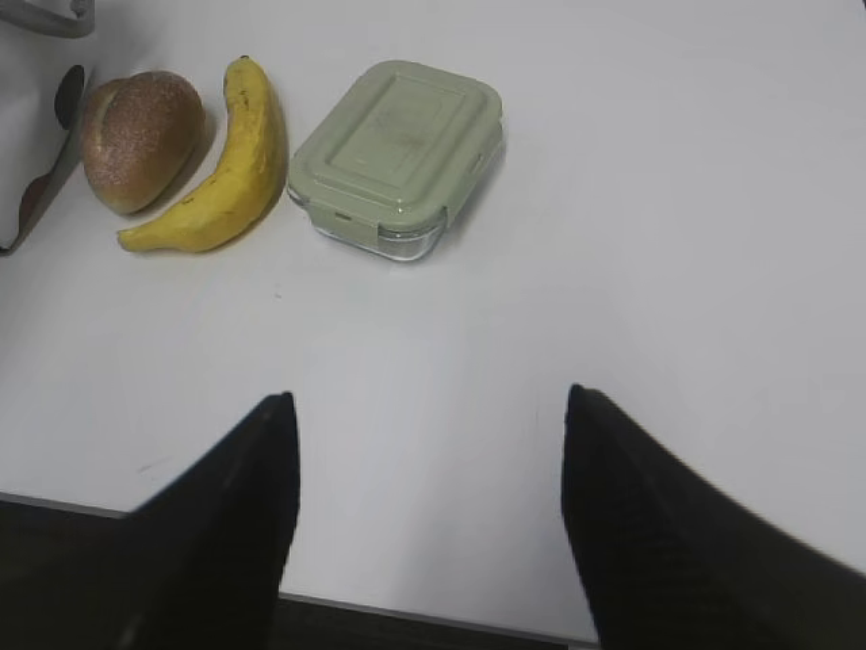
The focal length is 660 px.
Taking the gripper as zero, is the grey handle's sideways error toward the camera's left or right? left
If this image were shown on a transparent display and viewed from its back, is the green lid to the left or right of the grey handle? left
